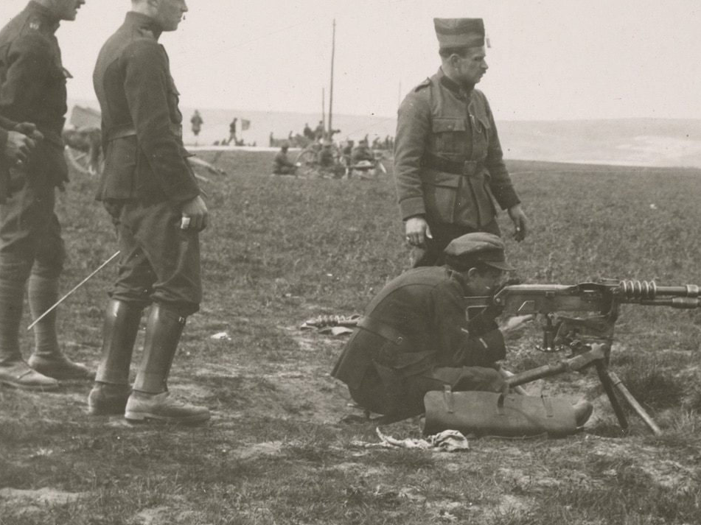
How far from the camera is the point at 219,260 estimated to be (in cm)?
1214

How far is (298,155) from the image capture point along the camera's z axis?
118 ft

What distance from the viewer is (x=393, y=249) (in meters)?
13.3

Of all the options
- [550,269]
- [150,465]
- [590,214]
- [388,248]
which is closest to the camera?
[150,465]

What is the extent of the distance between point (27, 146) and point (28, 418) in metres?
1.48

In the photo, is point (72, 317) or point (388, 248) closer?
point (72, 317)

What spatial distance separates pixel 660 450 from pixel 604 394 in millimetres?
1746

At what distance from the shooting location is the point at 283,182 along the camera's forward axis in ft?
84.8

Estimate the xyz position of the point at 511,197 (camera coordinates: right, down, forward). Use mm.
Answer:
(1045, -420, 6970)

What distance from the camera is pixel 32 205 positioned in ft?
21.8

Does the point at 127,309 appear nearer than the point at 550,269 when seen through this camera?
Yes

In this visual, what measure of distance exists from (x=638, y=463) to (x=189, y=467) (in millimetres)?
2084

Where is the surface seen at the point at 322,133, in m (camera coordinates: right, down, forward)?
(-1.12, -5.17, 43.42)

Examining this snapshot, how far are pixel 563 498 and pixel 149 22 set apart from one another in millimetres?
3225

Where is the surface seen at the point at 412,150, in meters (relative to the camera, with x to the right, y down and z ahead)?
(0.38, -0.68, 6.55)

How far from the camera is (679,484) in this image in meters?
4.79

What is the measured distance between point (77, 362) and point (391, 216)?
1121cm

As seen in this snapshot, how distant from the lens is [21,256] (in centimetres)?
666

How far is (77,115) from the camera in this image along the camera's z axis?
1137 inches

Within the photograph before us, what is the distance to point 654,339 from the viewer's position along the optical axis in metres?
7.94

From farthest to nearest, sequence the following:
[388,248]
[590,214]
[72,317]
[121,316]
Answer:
1. [590,214]
2. [388,248]
3. [72,317]
4. [121,316]

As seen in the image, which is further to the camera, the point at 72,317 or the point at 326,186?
the point at 326,186

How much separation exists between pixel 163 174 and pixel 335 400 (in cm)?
210
